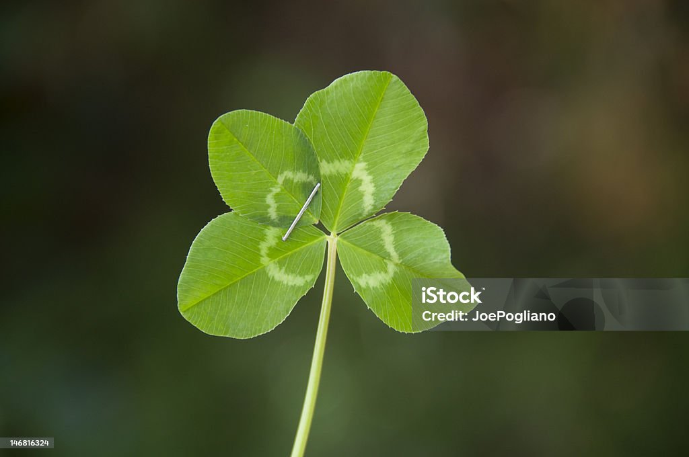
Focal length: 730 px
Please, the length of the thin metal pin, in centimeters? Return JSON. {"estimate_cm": 1.2}
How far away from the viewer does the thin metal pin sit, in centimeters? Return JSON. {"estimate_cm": 12.7}
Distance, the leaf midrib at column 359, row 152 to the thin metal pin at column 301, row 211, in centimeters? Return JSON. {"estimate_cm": 1.5}
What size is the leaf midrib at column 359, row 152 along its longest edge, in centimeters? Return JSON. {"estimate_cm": 3.0}
